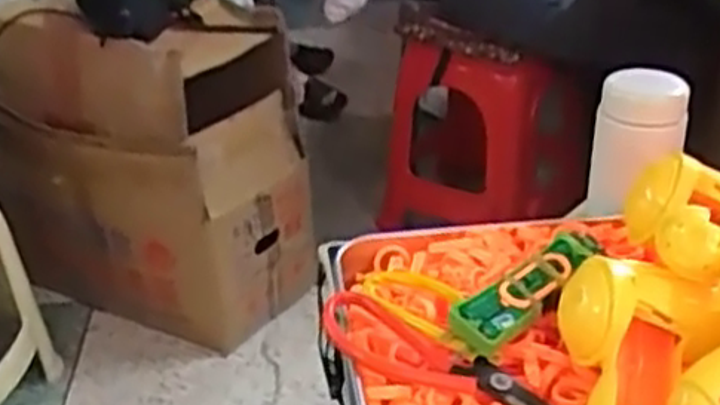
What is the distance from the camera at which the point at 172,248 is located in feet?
5.62

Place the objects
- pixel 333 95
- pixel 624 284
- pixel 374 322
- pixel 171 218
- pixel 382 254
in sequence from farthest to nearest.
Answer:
pixel 333 95 → pixel 171 218 → pixel 382 254 → pixel 374 322 → pixel 624 284

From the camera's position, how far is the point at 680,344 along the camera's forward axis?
19.64 inches

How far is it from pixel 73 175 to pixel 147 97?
8.72 inches

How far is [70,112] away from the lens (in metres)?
1.68

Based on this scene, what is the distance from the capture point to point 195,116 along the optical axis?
1.63m

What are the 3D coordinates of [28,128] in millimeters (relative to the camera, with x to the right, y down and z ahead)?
(-594, -133, 1739)

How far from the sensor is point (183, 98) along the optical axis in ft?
5.32

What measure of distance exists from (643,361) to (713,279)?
0.180ft

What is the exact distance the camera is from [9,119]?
178.6cm

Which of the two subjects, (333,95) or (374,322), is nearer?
(374,322)

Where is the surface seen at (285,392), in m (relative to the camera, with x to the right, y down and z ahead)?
(-0.129, 0.330, 1.679)

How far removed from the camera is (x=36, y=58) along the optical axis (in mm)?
1705

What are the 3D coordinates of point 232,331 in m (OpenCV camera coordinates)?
(-0.230, 0.233, 1.746)

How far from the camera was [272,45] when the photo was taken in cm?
178.8

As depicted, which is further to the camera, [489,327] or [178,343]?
[178,343]

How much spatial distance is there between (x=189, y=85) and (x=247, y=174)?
0.670 feet

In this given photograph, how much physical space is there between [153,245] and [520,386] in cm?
129.3

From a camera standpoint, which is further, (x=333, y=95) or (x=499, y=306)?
(x=333, y=95)

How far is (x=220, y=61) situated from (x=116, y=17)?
195 mm

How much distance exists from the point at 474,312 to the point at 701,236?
4.96 inches

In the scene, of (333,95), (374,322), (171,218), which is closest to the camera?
(374,322)

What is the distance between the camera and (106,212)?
1732 mm
